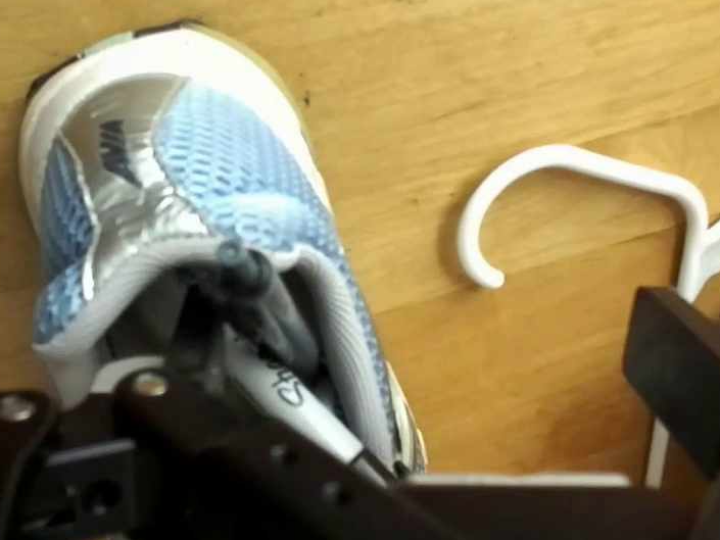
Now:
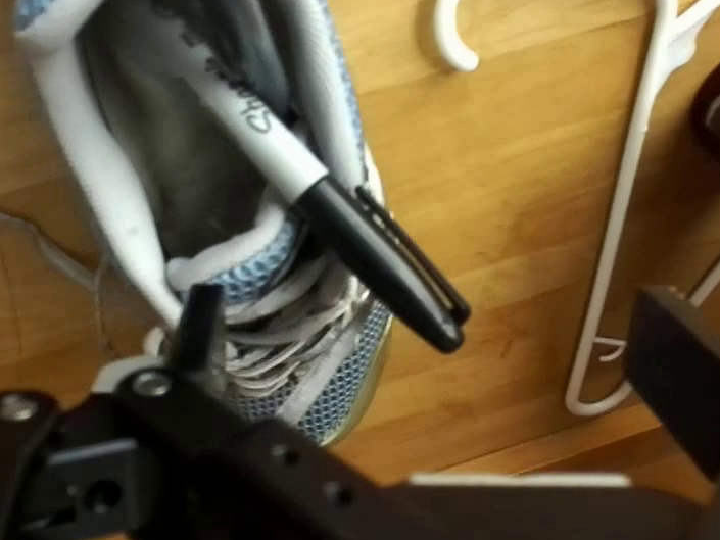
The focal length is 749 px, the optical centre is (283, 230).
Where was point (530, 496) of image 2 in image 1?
on the gripper
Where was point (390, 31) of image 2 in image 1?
[412, 251]
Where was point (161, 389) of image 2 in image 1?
on the gripper
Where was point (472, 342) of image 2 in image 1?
out of view
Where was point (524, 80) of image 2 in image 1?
[554, 292]
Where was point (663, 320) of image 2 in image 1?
on the gripper
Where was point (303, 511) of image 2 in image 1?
on the gripper
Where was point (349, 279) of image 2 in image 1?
out of view
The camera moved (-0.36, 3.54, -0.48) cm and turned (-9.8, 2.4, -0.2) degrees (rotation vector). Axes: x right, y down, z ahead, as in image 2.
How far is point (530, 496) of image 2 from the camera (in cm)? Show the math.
Match in image 1: it moves with the camera, so can't triangulate
Estimated depth ≈ 9.3 cm
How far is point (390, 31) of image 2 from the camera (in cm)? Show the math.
Match in image 1: (412, 251)
Lens distortion: small
Corrected for the turn = (412, 251) rotated by (9.8, -2.4, 0.2) degrees = (381, 123)
Parallax in y = 123 - 31 = 92 px
Pixels from centre = 123 - 230 = -107 px
Depth = (focal length × move down - pixels from centre × move ahead) / parallax = (749 × 3.54 - (-107) × (-0.48)) / 92 = (2651.46 - 51.36) / 92 = 2600.1 / 92 = 28.3 cm
